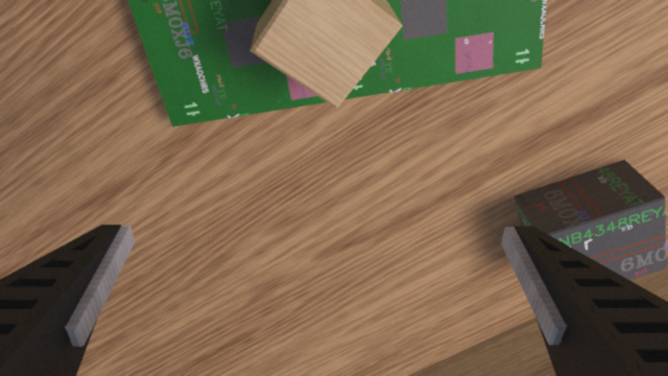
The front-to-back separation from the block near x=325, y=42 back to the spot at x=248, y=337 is 152mm.
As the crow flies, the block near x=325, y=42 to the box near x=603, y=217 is 165mm.
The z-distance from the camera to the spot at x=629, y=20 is 237mm.
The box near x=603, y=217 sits 250mm from the camera.
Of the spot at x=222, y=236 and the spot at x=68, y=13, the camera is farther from the spot at x=222, y=236.
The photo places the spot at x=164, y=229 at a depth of 285mm.
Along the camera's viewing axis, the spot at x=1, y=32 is 223mm out.
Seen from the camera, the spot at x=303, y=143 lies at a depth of 261mm.
